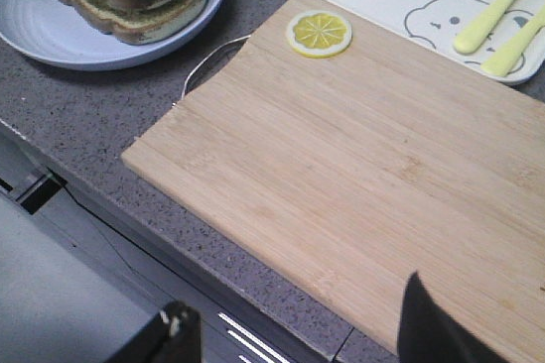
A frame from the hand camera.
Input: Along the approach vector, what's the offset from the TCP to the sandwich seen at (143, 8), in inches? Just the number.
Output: 14.2
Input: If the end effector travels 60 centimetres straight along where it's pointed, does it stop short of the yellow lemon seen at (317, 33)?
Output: no
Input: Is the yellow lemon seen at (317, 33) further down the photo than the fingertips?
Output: no
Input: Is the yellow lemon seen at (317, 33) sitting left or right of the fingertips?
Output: right
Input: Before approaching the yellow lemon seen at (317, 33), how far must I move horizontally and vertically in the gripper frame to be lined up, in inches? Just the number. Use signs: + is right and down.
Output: (0.8, -2.2)
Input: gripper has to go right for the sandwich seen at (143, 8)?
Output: no
